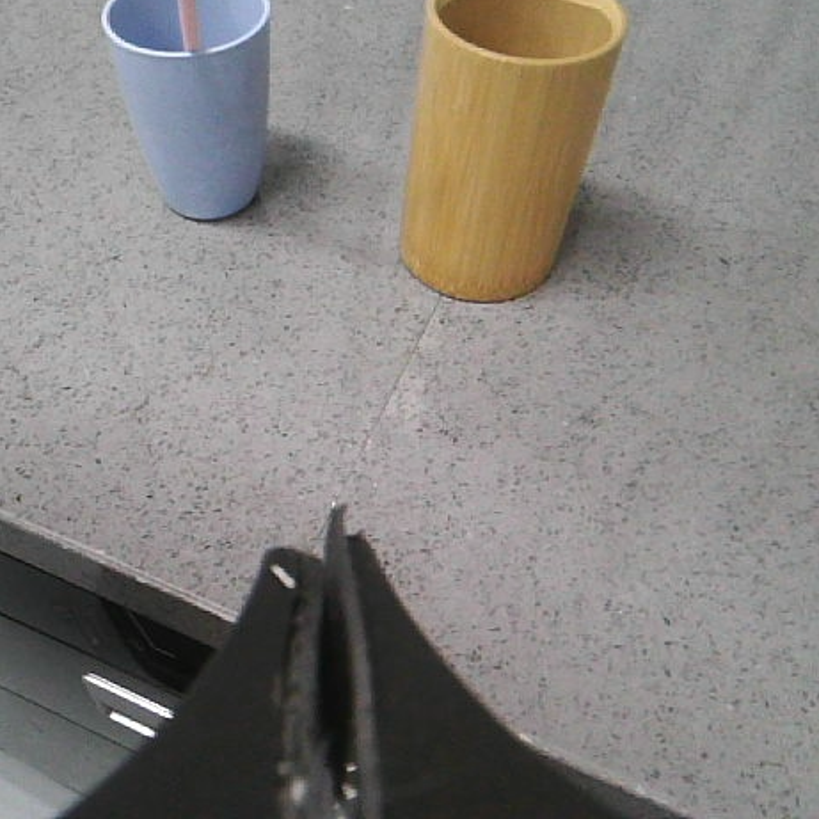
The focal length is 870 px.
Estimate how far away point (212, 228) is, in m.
0.475
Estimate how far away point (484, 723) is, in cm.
7.3
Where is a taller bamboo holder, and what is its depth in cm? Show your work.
Pixel: (519, 38)
Opposite edges: (416, 106), (584, 157)
Size in pixels = sqrt((584 - 416)^2 + (157 - 106)^2) = 176 px
Real size ≈ 7.6 cm
Distance = focal length * real size / size in pixels = 870 * 7.6 / 176 = 37.6 cm
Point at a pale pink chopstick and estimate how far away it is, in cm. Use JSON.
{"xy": [189, 11], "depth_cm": 38.7}
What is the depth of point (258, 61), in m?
0.412
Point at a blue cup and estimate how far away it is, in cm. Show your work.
Pixel: (196, 103)
Opposite edges: (123, 95), (267, 95)
Size in pixels = 267 - 123 = 144 px
Real size ≈ 6.9 cm
Distance = focal length * real size / size in pixels = 870 * 6.9 / 144 = 41.7 cm
